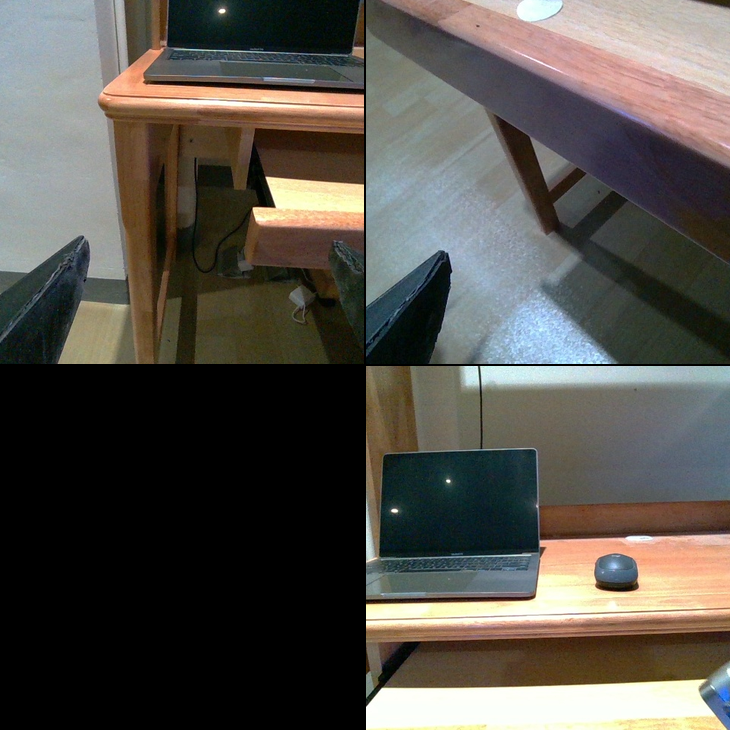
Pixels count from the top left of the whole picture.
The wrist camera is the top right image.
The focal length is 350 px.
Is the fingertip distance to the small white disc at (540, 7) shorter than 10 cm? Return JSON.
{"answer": false}
